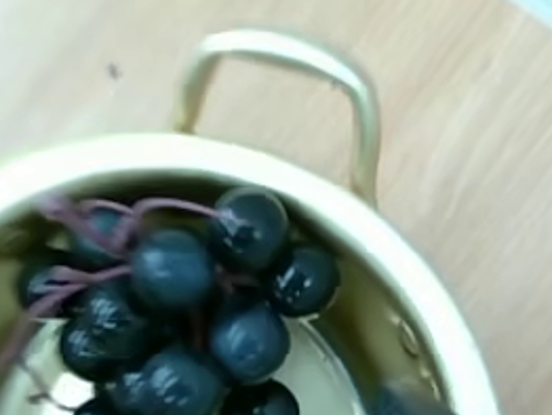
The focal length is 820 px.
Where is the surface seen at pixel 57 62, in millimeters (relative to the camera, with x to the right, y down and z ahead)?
(-81, -54, 300)

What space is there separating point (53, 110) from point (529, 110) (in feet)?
0.56

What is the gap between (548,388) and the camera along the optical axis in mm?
267

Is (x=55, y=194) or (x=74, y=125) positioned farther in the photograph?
(x=74, y=125)

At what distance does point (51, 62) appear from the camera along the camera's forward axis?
300 mm

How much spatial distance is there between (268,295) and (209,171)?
0.112 ft

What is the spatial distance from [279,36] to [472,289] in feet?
0.37

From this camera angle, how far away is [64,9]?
12.06 inches

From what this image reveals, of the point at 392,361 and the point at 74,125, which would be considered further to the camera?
the point at 74,125

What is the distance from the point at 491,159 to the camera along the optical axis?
28.8 cm

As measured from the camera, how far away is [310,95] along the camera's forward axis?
29.5 cm

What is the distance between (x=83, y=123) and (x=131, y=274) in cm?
10.7

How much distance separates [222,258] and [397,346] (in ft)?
0.17

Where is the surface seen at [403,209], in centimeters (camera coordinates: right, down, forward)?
(4.3, 0.1, 28.3)

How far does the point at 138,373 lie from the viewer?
200mm

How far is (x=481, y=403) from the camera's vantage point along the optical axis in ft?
0.62

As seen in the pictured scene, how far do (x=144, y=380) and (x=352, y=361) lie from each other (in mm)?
76

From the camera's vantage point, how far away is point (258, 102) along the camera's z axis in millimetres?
294

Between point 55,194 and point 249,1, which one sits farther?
point 249,1

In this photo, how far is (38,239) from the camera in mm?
217

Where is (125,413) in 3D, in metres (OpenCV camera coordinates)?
(-0.037, 0.051, 0.202)
